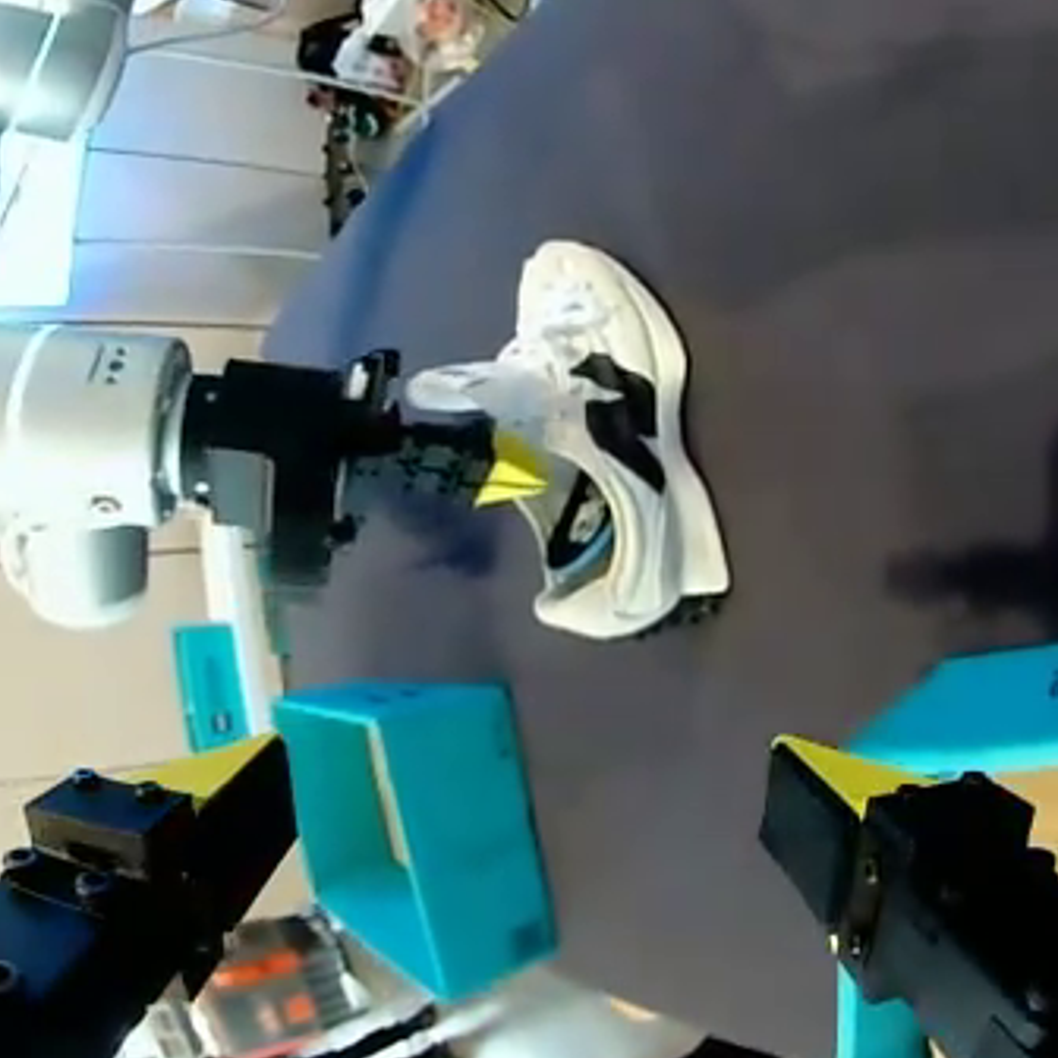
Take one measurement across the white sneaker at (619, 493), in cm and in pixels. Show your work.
Physical size ≈ 20.9 cm
Edges: (517, 323), (684, 601)
Size in pixels = √((684 − 517)² + (601 − 323)²) = 324 px
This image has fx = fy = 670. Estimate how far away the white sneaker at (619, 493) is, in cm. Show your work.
Distance = focal length × physical size ÷ size in pixels = 670 × 20.9 ÷ 324 = 43.2 cm
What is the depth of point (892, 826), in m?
0.068
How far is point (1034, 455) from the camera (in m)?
0.265
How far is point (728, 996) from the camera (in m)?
0.411
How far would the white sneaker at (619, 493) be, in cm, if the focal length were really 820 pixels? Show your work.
Distance = focal length × physical size ÷ size in pixels = 820 × 20.9 ÷ 324 = 52.9 cm
